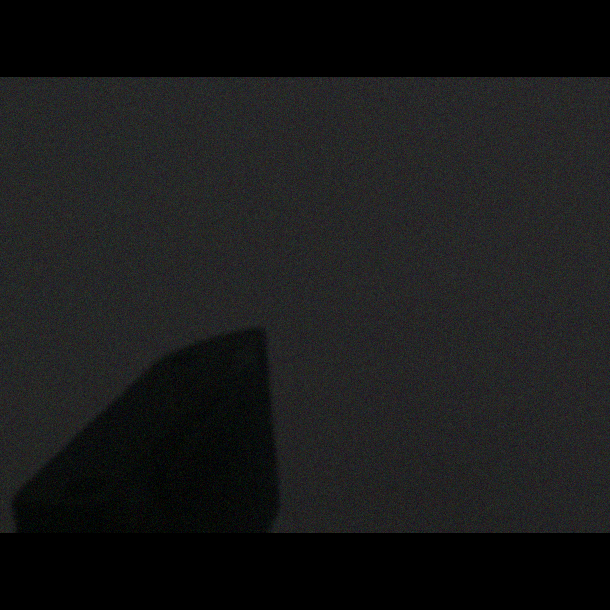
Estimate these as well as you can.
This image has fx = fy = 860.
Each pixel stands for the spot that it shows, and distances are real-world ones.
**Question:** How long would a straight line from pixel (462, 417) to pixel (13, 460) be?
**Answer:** Around 9.1cm.

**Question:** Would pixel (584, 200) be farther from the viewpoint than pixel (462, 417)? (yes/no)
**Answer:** Yes.

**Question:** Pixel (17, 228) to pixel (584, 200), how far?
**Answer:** Around 14.4cm.

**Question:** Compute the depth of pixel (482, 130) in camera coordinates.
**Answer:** Around 24.7cm.

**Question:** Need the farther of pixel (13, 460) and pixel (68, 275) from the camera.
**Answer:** Pixel (68, 275).

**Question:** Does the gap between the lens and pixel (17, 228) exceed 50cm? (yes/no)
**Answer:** No.

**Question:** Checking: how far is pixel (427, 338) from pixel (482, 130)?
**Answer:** Around 8.0cm.

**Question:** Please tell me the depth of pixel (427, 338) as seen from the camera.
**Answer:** Around 19.7cm.

